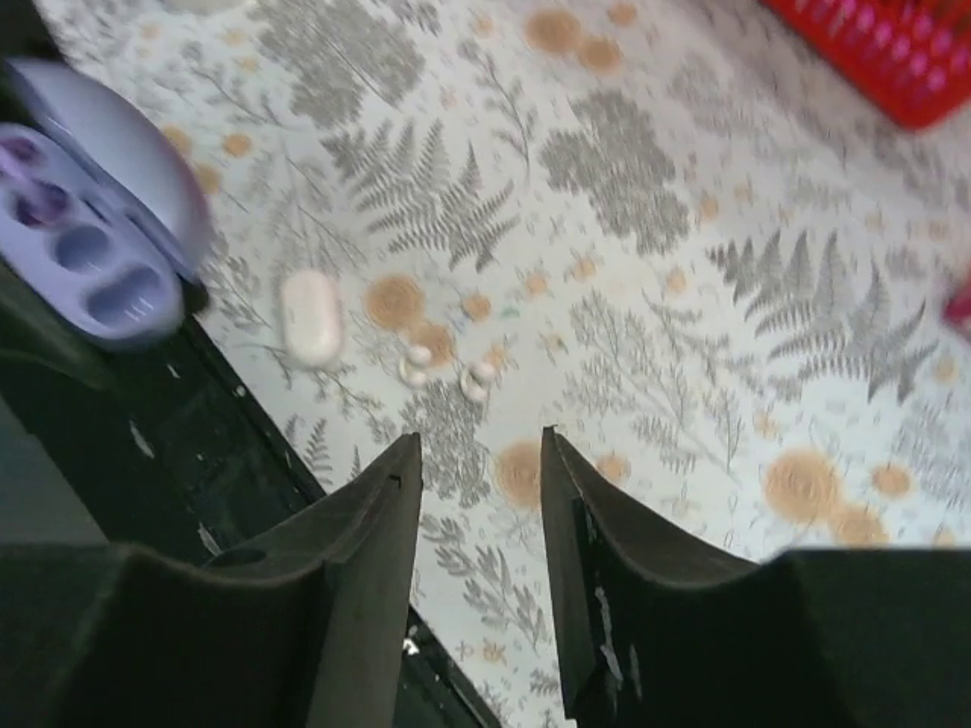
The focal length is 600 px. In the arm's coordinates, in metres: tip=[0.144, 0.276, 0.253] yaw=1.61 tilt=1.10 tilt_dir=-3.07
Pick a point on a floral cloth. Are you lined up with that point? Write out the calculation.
Floral cloth: at (634, 205)
Where the gripper would land if lowered vertically: (511, 483)
Offset right in the image: about 0.087 m
Offset up in the image: about 0.189 m
Image right, in the arm's axes = (cos(yaw), sin(yaw)) = (cos(1.61), sin(1.61)) = (-0.039, 0.999)
Image up, in the arm's axes = (-sin(yaw), cos(yaw)) = (-0.999, -0.039)
Move = offset right * image right + offset up * image up = 0.087 * (-0.039, 0.999) + 0.189 * (-0.999, -0.039) = (-0.192, 0.080) m
Target = tip + move = (0.144, 0.276) + (-0.192, 0.080) = (-0.048, 0.356) m
Length of the move = sqrt((-0.192)^2 + 0.080^2) = 0.208 m
Lined up (within 0.02 m)? 0.208 >= 0.02, so no
